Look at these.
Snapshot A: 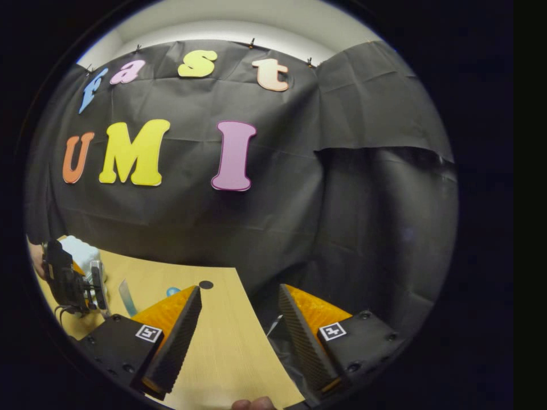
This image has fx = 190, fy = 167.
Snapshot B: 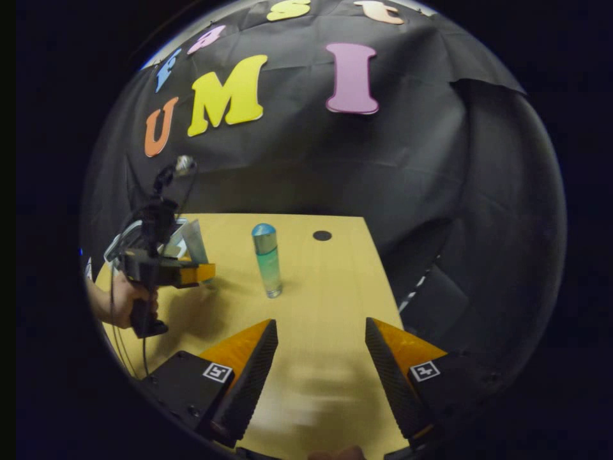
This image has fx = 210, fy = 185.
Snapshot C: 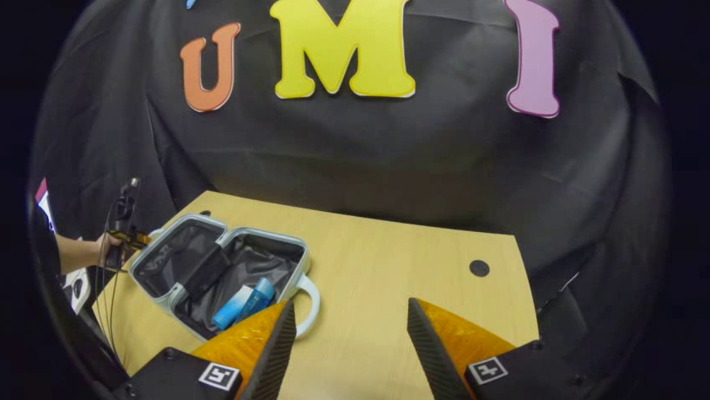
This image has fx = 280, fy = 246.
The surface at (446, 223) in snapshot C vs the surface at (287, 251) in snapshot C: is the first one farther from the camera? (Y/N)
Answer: Y
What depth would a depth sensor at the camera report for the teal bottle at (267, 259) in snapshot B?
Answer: 29.1 centimeters
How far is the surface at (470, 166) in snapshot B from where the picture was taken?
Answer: 52.6 centimeters
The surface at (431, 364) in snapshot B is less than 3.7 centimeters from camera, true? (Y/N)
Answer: N
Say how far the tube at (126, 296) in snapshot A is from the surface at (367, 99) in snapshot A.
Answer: 119.4 centimeters
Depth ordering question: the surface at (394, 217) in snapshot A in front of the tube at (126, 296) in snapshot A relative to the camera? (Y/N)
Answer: N
